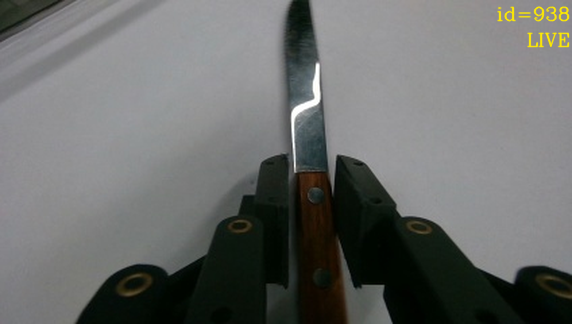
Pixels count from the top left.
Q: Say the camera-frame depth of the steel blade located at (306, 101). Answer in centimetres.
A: Approximately 12.4 cm
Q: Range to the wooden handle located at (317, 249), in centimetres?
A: Approximately 8.8 cm
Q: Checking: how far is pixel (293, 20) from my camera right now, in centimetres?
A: Approximately 14.4 cm
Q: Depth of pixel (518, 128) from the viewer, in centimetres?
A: Approximately 12.8 cm
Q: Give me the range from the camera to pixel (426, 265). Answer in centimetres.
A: Approximately 5.7 cm
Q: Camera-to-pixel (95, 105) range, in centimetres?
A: Approximately 12.5 cm
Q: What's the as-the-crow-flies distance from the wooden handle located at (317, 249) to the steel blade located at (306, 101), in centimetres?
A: Approximately 6.3 cm
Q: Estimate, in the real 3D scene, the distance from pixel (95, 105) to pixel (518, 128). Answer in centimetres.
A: Approximately 18.5 cm
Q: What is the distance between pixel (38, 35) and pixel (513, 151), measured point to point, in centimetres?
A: Approximately 22.2 cm
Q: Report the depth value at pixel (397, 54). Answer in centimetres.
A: Approximately 14.2 cm
